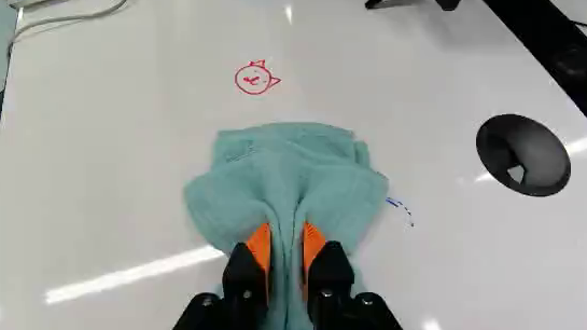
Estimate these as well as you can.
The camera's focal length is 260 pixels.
Q1. What depth does the camera see the little red doodle located at (x=255, y=78) at?
A1. 0.286 m

Q2. What's the range from the camera to the green towel?
A2. 0.209 m

Q3. 0.02 m wide hole, the little red doodle located at (x=255, y=78) pass or not
A3. no

Q4. What is the true 3D distance from the green towel located at (x=287, y=175) to the little red doodle located at (x=255, y=78)?
A4. 0.140 m

